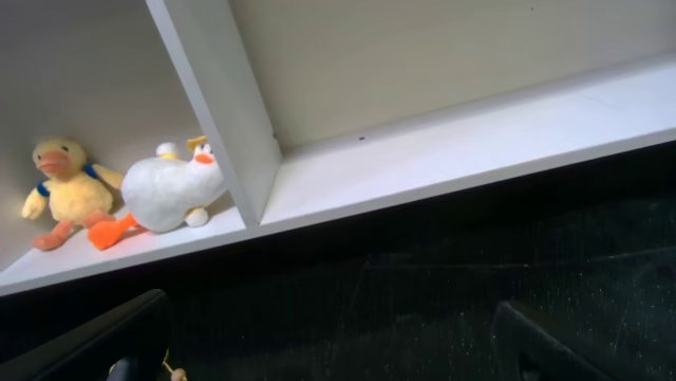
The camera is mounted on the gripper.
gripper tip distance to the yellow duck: 17.5 in
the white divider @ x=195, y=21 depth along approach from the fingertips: 9.9 in
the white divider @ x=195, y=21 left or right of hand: Left
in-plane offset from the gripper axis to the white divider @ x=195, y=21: Left 4.9 in; up 2.5 in
